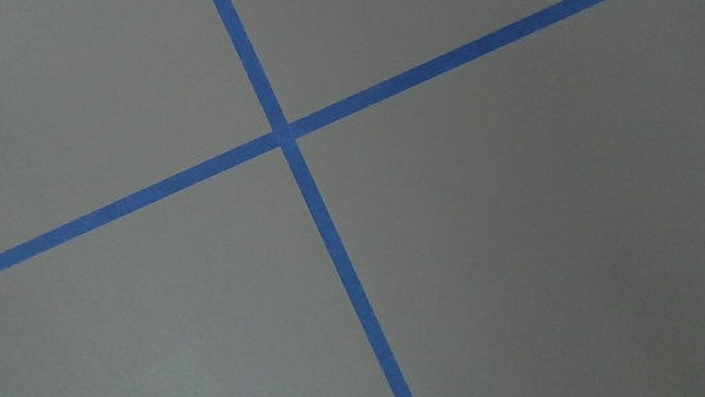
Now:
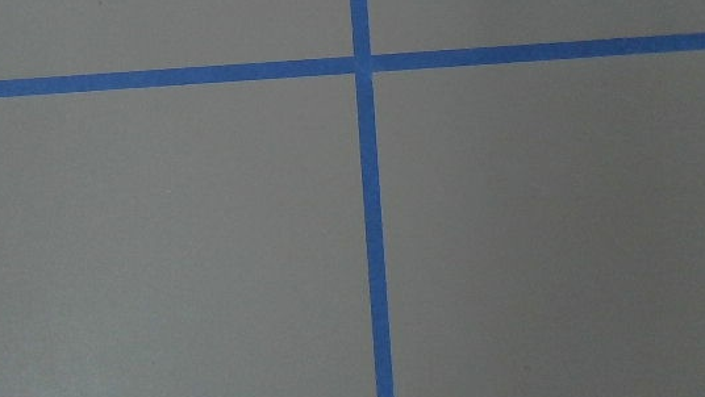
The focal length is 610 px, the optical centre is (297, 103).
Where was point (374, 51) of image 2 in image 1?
[289, 120]
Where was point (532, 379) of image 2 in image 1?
[544, 361]
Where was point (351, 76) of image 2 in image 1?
[278, 150]
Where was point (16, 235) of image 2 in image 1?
[40, 394]
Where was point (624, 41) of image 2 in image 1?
[516, 25]
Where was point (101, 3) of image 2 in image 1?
[32, 166]
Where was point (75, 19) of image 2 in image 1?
[15, 189]
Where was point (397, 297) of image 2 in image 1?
[394, 332]
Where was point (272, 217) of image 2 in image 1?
[255, 300]
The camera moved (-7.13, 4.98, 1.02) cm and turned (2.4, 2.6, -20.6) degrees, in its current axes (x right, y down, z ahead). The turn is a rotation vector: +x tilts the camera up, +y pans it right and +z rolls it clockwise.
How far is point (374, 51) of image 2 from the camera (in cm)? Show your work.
Match in image 1: (289, 120)
Lens distortion: small
Corrected for the turn = (289, 120) rotated by (-2.4, -2.6, 20.6) degrees = (252, 136)
Disparity in x = 252 - 374 = -122 px
Pixels from centre = 252 - 297 = -45 px
Depth = (focal length * move right - pixels from centre * move ahead) / disparity = (610 * (-7.13) - (-45) * 1.02) / (-122) = (-4349.3 - (-45.9)) / (-122) = -4303.4 / (-122) = 35.3 cm
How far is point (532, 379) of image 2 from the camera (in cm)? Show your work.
Match in image 1: (544, 361)
Lens distortion: small
Corrected for the turn = (544, 361) rotated by (-2.4, -2.6, 20.6) degrees = (407, 454)
Disparity in x = 407 - 532 = -125 px
Pixels from centre = 407 - 297 = 110 px
Depth = (focal length * move right - pixels from centre * move ahead) / disparity = (610 * (-7.13) - 110 * 1.02) / (-125) = (-4349.3 - 112.2) / (-125) = -4461.5 / (-125) = 35.7 cm
